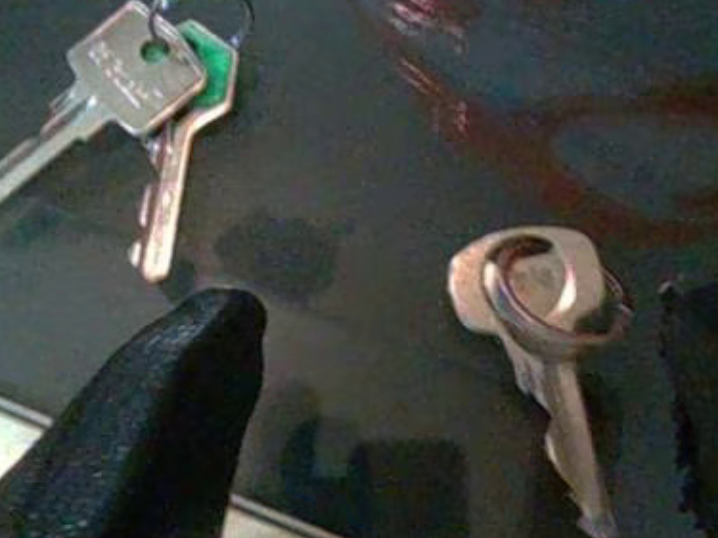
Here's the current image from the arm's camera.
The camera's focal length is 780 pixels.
Please report the distance between the lens and the plain silver key @ [538, 307]. Say it as you would aloud.
one hundred thirty millimetres
I'd like the distance from the camera to point [171, 186]. Say it as you would aloud.
one hundred forty-four millimetres
Give me the depth of point [280, 485]. Say it as you would aloud.
one hundred thirty-two millimetres
Distance of point [560, 246] from the lens? Say it as you would aloud.
one hundred thirty-two millimetres
How far would I have to move to get from point [280, 485] to the plain silver key @ [538, 307] in a straight line? Say it as you would aloud.
fifty-three millimetres
For my depth test, please say which of point [517, 537] and point [462, 115] is the farther object.
point [462, 115]
